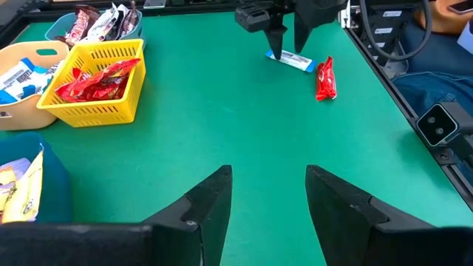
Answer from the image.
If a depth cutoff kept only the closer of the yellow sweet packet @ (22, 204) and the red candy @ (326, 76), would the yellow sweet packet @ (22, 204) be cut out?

no

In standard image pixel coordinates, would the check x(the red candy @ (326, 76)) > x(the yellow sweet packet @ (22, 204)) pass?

yes

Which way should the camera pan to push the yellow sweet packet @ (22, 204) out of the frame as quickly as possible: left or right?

right

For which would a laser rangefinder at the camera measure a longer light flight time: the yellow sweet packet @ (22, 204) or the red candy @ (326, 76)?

the red candy

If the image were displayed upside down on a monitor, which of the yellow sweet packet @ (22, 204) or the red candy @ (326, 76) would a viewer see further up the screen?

the yellow sweet packet

